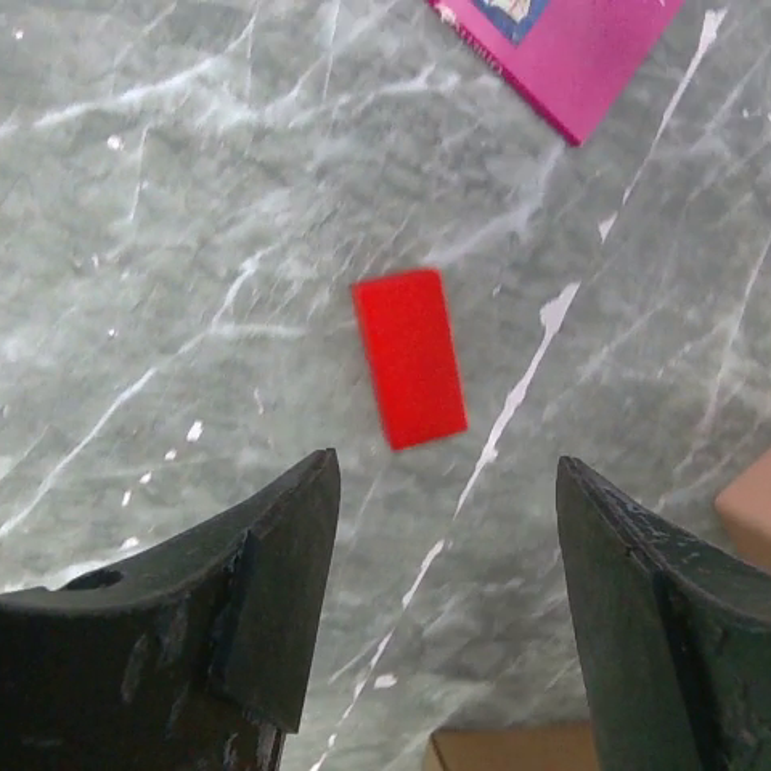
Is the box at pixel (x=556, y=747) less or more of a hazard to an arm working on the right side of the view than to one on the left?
more
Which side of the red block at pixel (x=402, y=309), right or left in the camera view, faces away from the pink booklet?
left
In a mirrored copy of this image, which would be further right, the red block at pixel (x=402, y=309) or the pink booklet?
the red block
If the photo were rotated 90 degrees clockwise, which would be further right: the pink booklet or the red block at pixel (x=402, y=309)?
the pink booklet
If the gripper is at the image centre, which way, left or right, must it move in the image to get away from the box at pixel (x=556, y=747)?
left
